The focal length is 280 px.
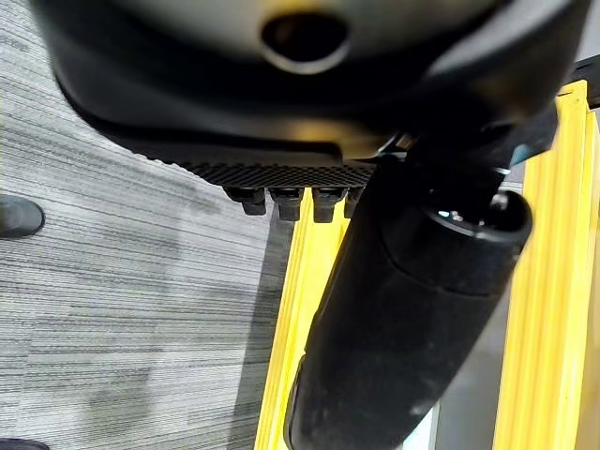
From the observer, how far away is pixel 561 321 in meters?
0.261

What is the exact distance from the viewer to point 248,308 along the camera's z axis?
2.284 ft

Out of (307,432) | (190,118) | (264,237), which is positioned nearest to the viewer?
(190,118)

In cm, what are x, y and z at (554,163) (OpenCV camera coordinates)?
(25.0, -7.7, 29.1)

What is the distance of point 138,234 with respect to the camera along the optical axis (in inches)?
21.48

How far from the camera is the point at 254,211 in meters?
0.215

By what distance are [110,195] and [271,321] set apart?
1.486ft

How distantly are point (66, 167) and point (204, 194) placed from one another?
0.232 meters

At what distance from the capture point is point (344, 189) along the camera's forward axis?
0.156 metres

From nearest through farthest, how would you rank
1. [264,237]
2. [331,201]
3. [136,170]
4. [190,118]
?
[190,118] < [331,201] < [136,170] < [264,237]

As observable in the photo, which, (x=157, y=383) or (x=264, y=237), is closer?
(x=157, y=383)

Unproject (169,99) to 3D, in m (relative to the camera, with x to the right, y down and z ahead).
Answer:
(-0.025, -0.024, 0.049)

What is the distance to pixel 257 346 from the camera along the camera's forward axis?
71.5 centimetres

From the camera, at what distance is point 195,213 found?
0.610 m

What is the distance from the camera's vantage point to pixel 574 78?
0.296 meters

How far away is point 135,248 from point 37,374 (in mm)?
247

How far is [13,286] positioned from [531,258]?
720 millimetres

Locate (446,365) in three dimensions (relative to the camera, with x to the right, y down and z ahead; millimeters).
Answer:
(34, 32, 71)

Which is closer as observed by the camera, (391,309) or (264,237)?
(391,309)

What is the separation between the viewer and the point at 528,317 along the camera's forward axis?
289 millimetres

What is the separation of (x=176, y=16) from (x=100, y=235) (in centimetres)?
59.4

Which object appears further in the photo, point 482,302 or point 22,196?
point 22,196

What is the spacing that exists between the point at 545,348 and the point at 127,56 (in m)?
0.361
